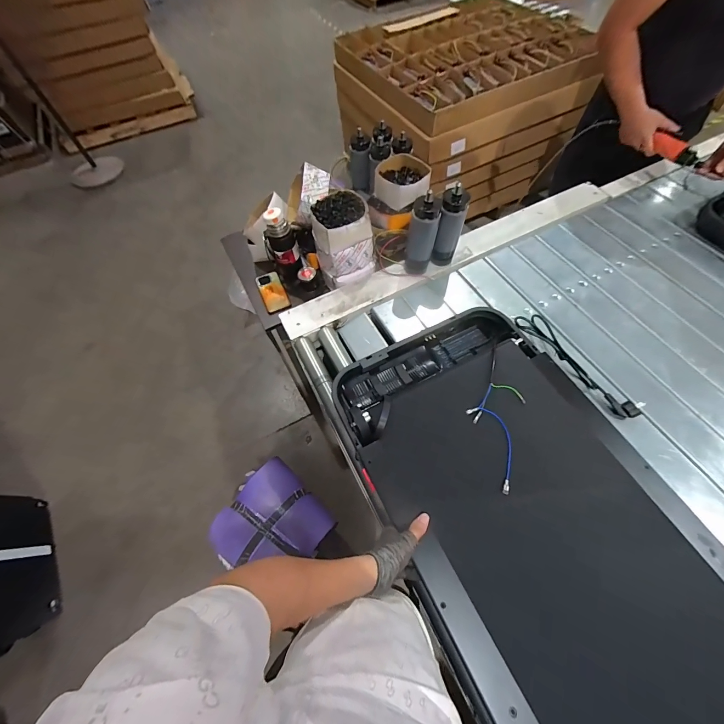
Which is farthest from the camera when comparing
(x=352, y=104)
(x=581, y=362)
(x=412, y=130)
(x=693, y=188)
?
(x=352, y=104)

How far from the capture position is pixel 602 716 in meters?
0.613

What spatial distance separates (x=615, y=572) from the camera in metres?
0.665

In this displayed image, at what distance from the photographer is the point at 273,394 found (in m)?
1.534

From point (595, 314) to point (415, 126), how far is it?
119.3 cm

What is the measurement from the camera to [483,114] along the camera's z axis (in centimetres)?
139.7

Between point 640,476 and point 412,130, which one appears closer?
point 640,476

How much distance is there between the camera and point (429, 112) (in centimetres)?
134.6

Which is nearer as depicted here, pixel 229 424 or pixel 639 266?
pixel 639 266

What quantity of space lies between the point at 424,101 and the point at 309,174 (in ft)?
2.940

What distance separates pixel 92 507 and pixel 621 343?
1.891 metres

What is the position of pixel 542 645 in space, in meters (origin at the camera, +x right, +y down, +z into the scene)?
(0.430, 0.673, 0.736)

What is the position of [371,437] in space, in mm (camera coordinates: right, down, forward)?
(20, 154, 631)

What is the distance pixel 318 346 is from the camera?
36.70 inches

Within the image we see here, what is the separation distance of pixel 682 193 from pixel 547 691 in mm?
1492

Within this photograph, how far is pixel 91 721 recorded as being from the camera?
130 mm

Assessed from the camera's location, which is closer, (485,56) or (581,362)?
(581,362)

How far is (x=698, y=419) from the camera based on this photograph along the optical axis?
707mm

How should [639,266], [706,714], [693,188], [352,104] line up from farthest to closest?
[352,104]
[693,188]
[639,266]
[706,714]

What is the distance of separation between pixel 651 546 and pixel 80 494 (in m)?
1.792

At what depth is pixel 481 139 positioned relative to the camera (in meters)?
1.495

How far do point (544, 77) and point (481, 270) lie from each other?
1.227 meters

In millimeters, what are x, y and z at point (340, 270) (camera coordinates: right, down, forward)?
(-63, -265, 897)
